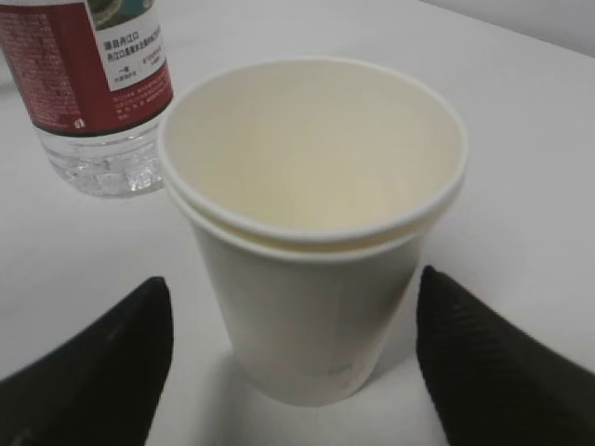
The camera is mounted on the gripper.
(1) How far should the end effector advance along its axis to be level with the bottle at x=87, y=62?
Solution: 8.4 cm
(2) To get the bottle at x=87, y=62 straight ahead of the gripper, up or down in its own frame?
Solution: Up
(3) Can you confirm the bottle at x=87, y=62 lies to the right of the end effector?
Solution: No
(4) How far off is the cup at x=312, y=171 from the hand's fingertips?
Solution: 4.5 cm
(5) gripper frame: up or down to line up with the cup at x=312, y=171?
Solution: Up
